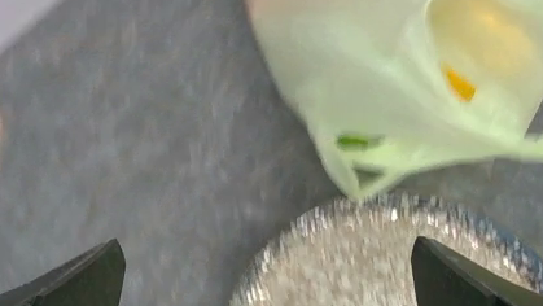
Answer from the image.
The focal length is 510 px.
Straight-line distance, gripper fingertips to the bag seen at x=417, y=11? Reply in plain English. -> The gap between the jaw tips and the bag seen at x=417, y=11 is about 190 mm.
